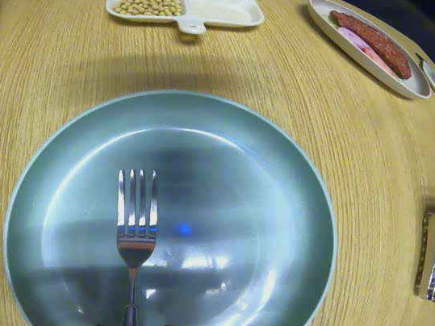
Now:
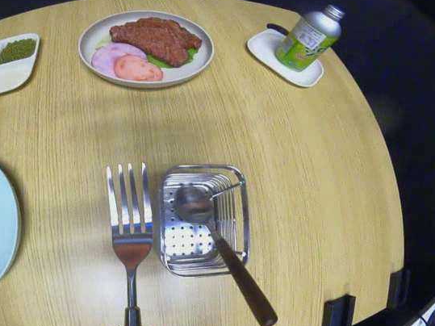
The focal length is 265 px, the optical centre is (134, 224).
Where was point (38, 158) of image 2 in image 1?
[318, 143]
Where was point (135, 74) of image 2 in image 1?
[385, 73]
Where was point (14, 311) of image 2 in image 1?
out of view
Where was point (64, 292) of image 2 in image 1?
out of view
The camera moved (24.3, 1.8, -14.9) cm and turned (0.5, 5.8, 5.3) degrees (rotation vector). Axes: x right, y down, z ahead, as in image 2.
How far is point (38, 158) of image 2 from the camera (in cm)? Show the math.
In image 1: (318, 143)
Lens distortion: too large to triangulate
Depth ≈ 32.1 cm
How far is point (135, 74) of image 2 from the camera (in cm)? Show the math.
In image 1: (385, 73)
Lens distortion: too large to triangulate
Depth ≈ 30.6 cm
